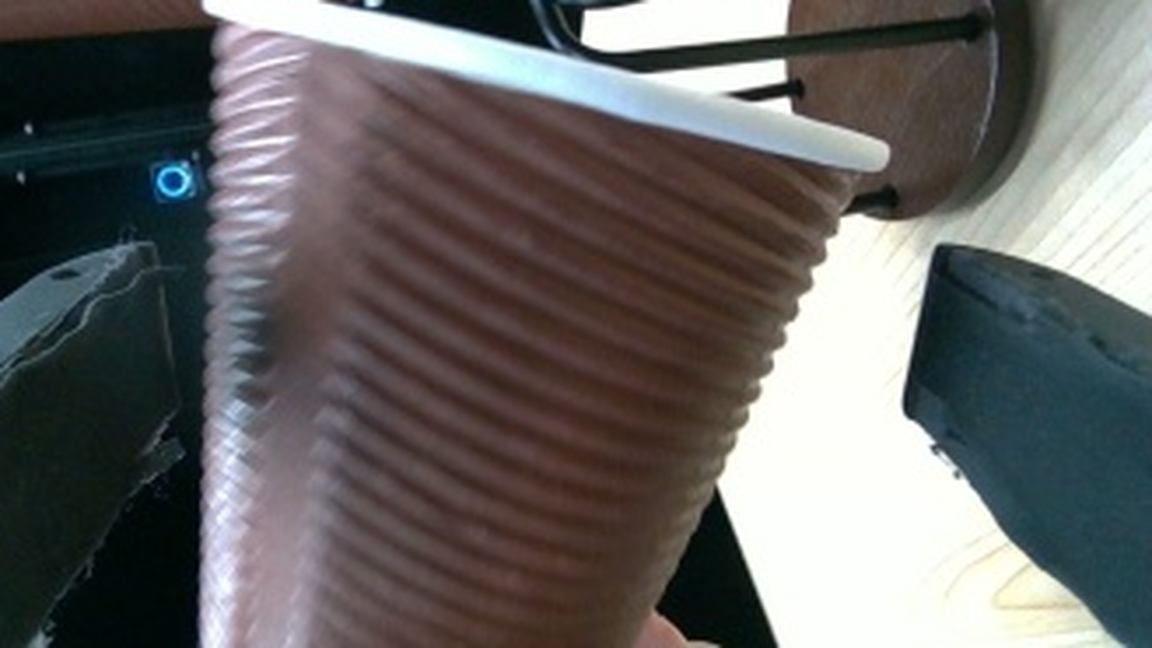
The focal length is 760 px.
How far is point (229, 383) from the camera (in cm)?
7.8
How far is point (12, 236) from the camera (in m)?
1.54
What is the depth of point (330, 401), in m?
0.07
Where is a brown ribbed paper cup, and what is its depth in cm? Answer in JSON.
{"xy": [516, 264], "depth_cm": 6.3}
